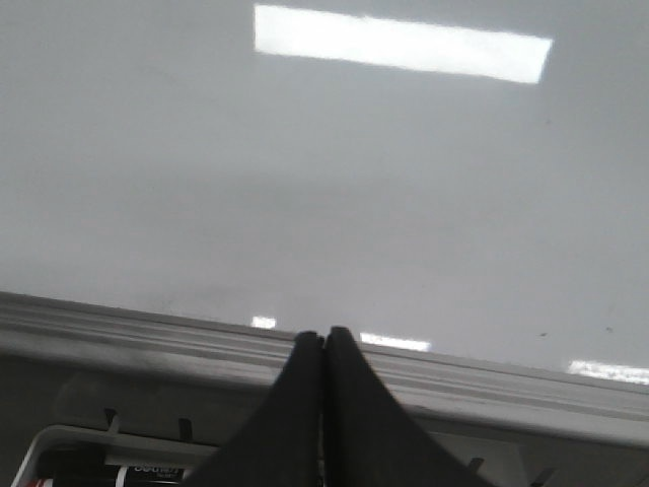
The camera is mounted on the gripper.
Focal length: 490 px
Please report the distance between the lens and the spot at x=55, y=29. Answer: Approx. 17.5 cm.
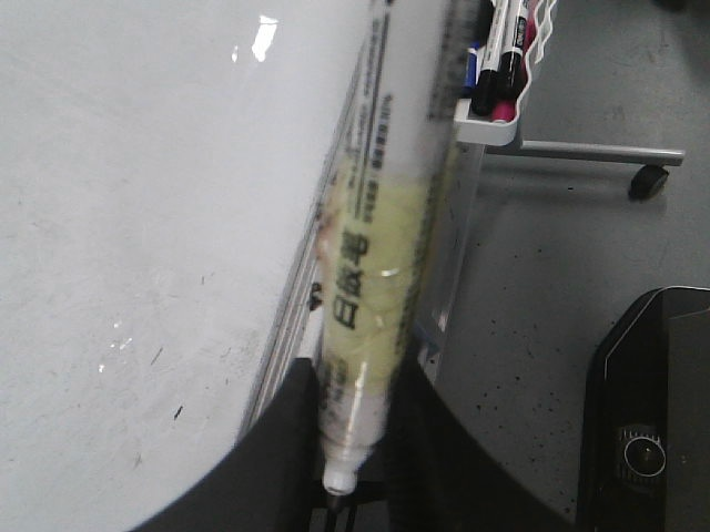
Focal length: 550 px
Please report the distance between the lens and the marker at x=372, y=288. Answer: Approx. 9.7 cm.
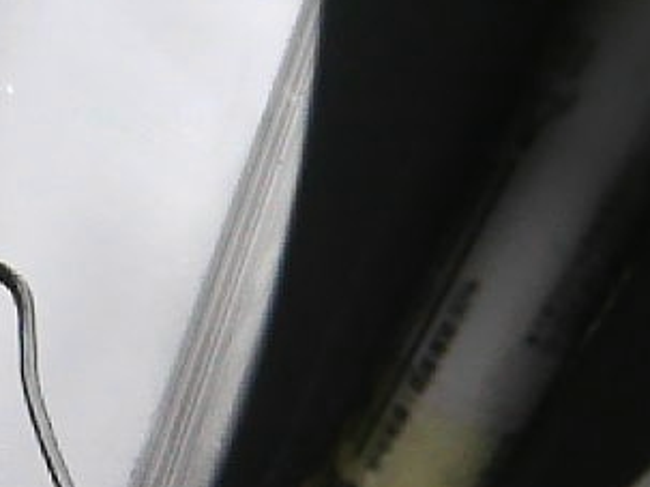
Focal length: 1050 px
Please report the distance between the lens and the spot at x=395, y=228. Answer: Approx. 8.4 cm.
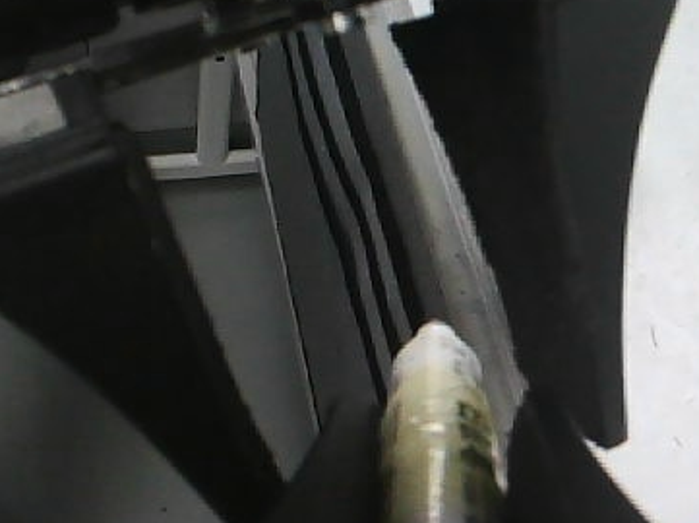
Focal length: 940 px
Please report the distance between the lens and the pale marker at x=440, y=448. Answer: Approx. 11.7 cm.
